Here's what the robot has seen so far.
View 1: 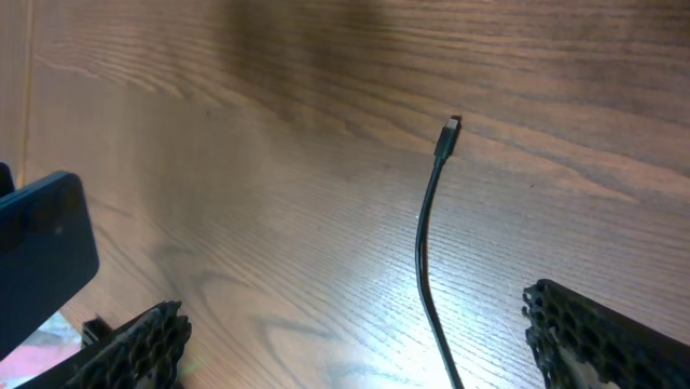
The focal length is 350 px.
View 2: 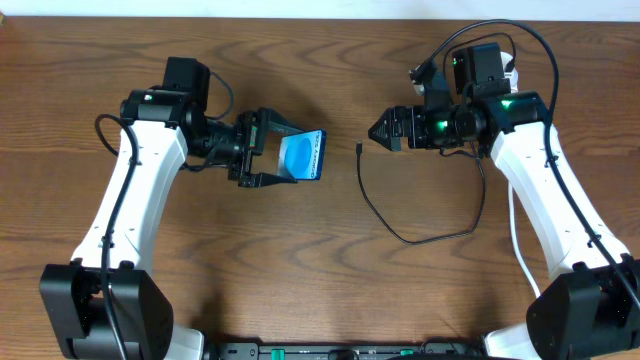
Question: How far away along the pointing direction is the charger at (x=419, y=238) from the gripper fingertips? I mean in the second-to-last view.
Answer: Approximately 163 mm.

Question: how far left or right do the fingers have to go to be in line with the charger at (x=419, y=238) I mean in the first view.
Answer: Something like 60 mm right.

